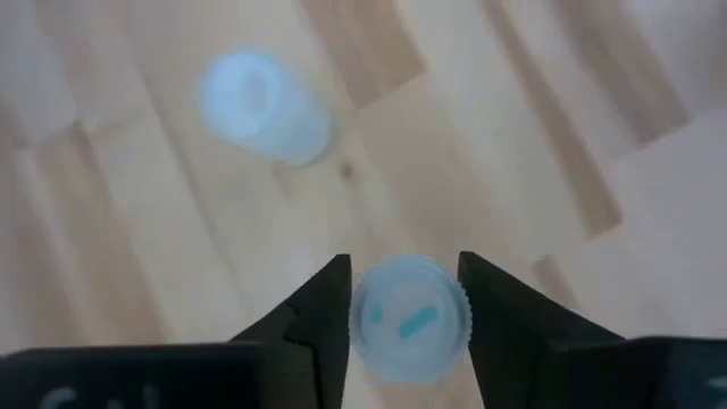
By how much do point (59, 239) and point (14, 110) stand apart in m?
0.080

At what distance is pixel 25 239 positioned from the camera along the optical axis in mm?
203

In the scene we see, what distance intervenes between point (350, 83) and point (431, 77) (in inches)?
1.51

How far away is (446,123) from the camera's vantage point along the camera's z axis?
0.170m

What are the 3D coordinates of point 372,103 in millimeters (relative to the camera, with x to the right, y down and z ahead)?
(2, -50, 176)

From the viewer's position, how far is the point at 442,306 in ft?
0.298

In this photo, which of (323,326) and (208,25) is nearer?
(323,326)

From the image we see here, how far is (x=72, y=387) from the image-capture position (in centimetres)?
3.7

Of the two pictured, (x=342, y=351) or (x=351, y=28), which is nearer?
(x=342, y=351)

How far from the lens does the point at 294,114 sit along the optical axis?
0.128 m

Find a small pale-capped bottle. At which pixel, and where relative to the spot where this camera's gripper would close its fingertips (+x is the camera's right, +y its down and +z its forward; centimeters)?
[409, 318], offset (0.1, 0.8, -1.7)

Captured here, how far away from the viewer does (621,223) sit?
0.157m

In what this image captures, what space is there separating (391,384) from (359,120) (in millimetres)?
124

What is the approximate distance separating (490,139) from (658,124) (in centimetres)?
7.0

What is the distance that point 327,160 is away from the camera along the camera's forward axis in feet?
0.584

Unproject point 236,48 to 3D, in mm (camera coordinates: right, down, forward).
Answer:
(-67, -83, 188)

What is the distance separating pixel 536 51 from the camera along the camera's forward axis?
0.165m

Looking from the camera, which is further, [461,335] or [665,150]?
[665,150]
